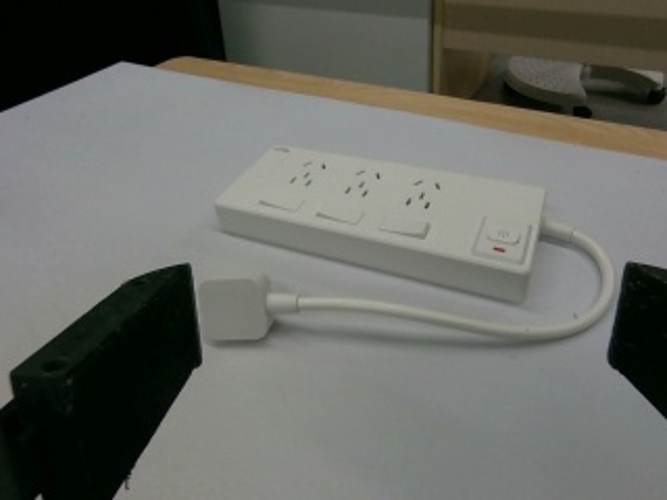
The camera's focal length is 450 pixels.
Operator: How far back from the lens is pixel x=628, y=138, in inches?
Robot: 16.2 in
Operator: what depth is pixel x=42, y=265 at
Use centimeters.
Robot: 32.7 cm
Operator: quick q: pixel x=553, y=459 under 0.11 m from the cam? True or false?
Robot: false
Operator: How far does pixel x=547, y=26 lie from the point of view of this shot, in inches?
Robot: 50.3 in
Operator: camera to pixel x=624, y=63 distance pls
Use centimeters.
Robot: 122.7 cm
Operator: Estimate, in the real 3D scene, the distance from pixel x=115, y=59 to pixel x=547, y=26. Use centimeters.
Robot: 123.5 cm
